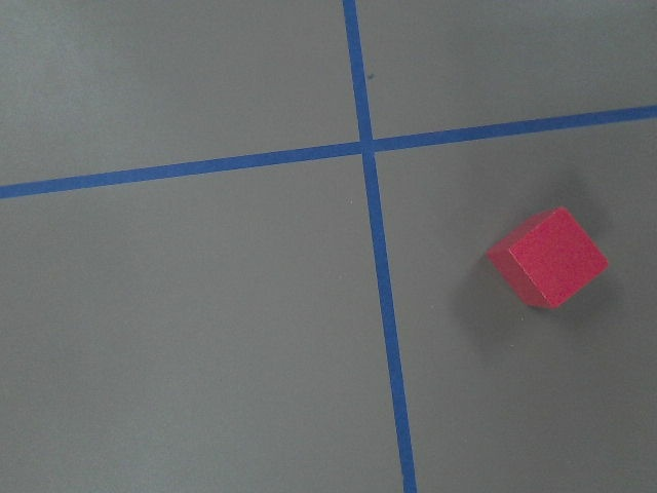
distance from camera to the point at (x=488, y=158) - 37.3 cm
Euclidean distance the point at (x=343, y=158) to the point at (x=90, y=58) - 21.9 cm
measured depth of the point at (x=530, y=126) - 37.3 cm
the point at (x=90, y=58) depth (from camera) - 38.1 cm
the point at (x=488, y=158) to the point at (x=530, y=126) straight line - 4.1 cm
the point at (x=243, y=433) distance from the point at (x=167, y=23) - 33.1 cm
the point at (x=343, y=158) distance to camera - 37.5 cm
